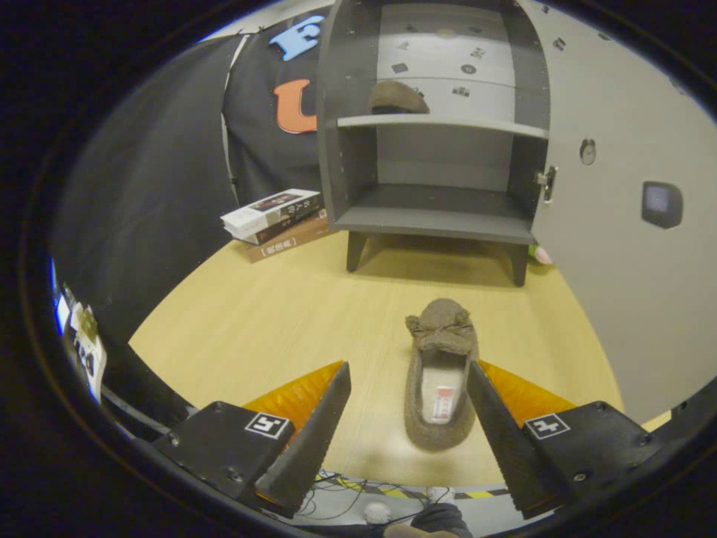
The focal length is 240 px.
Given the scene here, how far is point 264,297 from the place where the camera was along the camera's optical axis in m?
0.456

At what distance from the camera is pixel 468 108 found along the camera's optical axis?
416mm

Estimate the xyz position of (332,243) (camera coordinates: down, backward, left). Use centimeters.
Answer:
(-7.4, -62.5, 6.9)

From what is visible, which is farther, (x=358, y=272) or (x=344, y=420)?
(x=358, y=272)

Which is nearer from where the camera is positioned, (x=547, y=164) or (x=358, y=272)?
(x=547, y=164)

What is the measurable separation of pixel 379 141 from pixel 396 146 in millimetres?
51

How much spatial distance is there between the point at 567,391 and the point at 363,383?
0.275 metres

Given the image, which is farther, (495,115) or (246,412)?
(495,115)

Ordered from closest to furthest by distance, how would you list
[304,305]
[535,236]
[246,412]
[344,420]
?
[246,412], [344,420], [535,236], [304,305]

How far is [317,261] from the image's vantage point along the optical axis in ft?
1.830

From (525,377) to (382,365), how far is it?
193 millimetres

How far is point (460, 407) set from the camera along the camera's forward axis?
17.6 centimetres

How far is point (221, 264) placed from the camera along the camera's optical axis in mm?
612

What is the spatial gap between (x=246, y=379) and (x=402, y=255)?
428 millimetres

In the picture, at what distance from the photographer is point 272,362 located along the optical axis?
0.306 meters

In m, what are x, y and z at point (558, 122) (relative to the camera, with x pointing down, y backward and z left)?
(-0.248, -0.182, -0.264)

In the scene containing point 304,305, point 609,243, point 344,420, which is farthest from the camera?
point 304,305

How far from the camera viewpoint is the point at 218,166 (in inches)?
32.63

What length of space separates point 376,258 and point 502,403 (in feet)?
1.543

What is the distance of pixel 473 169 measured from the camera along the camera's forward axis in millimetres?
515

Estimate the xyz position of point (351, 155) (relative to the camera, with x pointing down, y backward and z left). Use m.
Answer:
(-0.255, -0.429, 0.024)

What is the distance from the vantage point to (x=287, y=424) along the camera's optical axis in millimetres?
71

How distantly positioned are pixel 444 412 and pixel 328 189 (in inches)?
15.61
